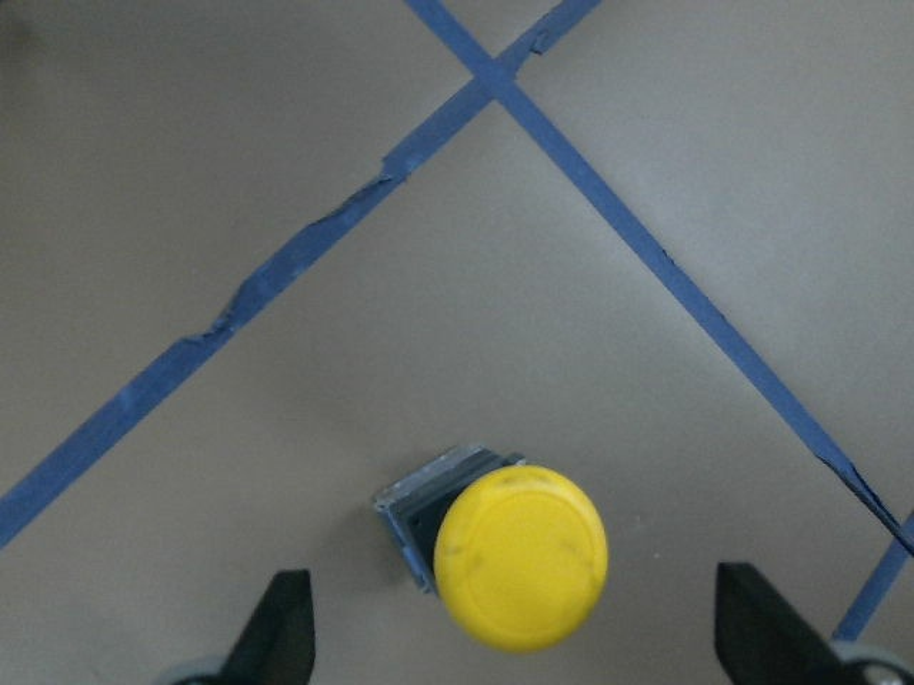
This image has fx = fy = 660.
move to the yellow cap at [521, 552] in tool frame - Right: 3mm; up: 5mm; forward: 4mm
